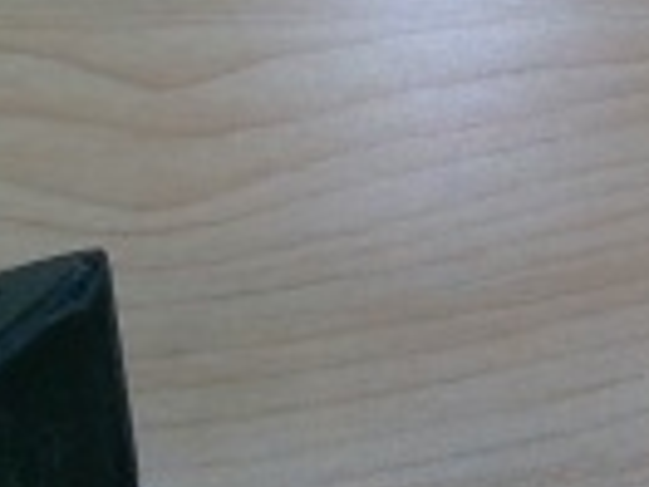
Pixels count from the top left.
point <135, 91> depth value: 170 millimeters
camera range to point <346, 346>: 139 millimeters
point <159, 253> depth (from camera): 149 millimeters
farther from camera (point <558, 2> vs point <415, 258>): point <558, 2>
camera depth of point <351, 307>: 144 millimeters
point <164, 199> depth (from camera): 155 millimeters
